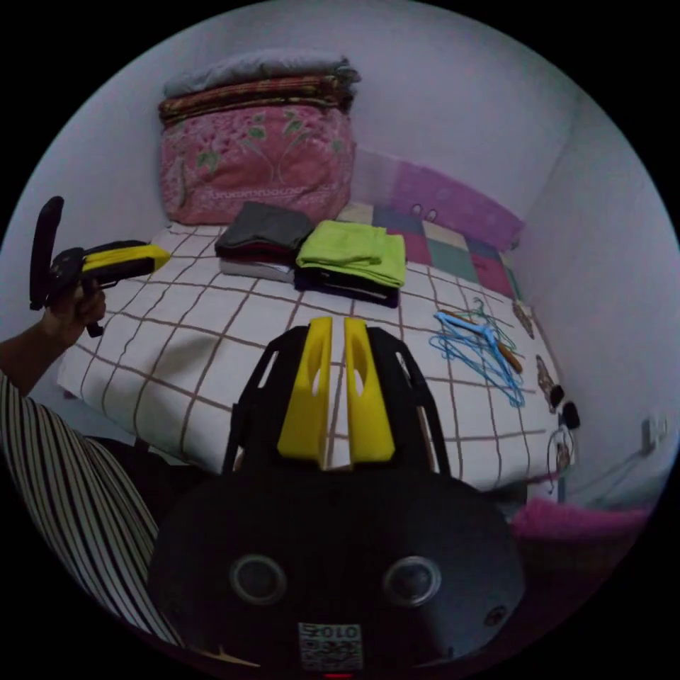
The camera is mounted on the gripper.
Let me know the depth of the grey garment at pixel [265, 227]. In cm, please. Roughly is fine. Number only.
47
